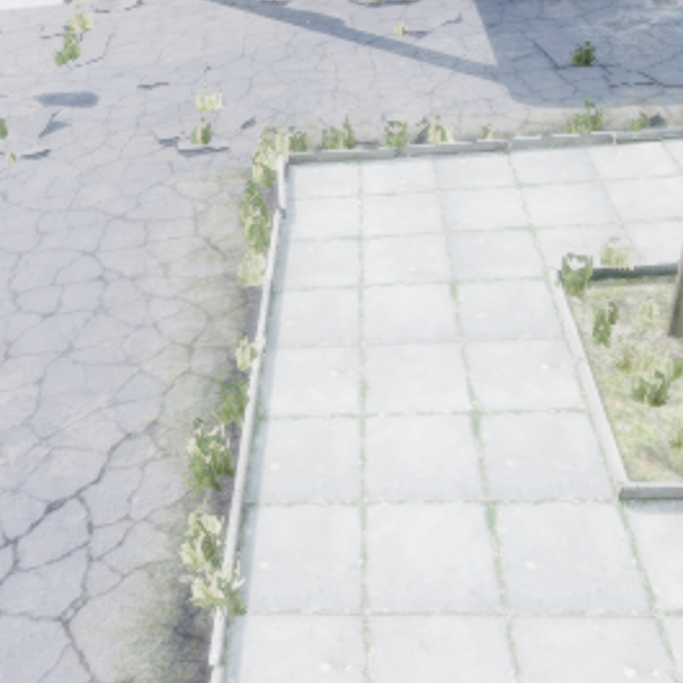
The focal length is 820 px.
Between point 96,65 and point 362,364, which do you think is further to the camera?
point 96,65

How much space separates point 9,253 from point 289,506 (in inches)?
224

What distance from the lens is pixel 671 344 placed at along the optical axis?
8.22m

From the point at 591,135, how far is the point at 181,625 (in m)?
8.41

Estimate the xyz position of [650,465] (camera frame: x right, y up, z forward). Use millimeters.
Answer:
(2492, -984, 7110)

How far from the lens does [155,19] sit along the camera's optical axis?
56.4ft

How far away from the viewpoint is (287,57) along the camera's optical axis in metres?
14.8

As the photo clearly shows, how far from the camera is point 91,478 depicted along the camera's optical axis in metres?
7.30

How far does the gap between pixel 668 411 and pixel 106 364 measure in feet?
17.7

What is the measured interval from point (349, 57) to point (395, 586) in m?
10.7

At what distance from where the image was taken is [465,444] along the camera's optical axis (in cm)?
738

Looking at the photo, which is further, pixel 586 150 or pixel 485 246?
pixel 586 150

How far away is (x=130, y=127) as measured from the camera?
42.6 ft

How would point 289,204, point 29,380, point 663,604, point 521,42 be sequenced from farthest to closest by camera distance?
point 521,42, point 289,204, point 29,380, point 663,604

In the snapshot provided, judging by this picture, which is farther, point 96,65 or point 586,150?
point 96,65

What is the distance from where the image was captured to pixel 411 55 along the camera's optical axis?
14.4 metres

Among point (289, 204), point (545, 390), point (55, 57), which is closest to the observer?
point (545, 390)

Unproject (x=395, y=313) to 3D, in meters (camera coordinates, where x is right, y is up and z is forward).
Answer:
(0.54, 0.33, 8.84)

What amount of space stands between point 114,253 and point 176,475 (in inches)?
153

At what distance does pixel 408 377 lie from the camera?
807cm

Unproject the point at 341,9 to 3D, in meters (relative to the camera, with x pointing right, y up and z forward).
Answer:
(-0.04, 6.89, 16.65)

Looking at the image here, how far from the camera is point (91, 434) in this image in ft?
25.3

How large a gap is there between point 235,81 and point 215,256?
553 centimetres
